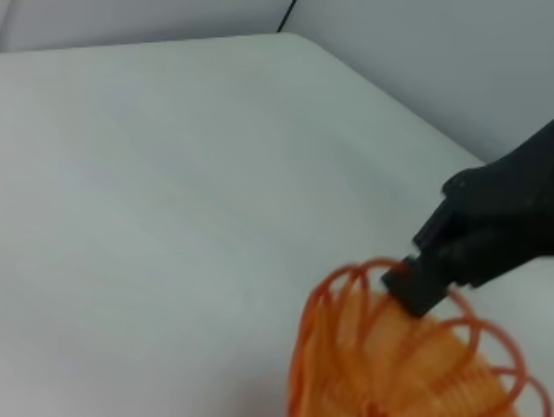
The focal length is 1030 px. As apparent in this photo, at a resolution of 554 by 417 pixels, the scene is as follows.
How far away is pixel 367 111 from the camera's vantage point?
0.860 metres

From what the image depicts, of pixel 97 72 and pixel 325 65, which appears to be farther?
pixel 325 65

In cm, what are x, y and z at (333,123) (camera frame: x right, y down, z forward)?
(4.4, -6.5, 79.7)

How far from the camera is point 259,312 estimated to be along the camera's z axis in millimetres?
523

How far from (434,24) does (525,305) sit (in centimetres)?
30.2

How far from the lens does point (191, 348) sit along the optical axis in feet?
1.538

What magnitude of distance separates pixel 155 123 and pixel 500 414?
310 millimetres

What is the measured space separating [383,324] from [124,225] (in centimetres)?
15.7

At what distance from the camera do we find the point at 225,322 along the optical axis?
19.66 inches

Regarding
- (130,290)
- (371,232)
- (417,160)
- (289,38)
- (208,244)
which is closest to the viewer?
(130,290)

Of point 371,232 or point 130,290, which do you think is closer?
point 130,290

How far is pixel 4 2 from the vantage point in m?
0.616

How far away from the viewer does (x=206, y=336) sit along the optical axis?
48.2cm

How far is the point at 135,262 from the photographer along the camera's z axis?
50.6 cm

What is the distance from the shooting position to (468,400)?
43.2 centimetres

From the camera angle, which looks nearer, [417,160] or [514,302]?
[514,302]

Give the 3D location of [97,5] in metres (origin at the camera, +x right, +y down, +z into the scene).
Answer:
(-0.119, -0.134, 0.694)

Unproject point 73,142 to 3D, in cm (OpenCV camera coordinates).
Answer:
(-11.3, -3.7, 57.9)

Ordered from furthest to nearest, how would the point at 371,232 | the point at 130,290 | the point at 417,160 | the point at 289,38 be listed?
the point at 289,38 → the point at 417,160 → the point at 371,232 → the point at 130,290

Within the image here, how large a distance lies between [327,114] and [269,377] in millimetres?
364

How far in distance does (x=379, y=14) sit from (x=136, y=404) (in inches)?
22.49

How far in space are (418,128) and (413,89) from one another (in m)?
0.043

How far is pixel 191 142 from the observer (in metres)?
0.650
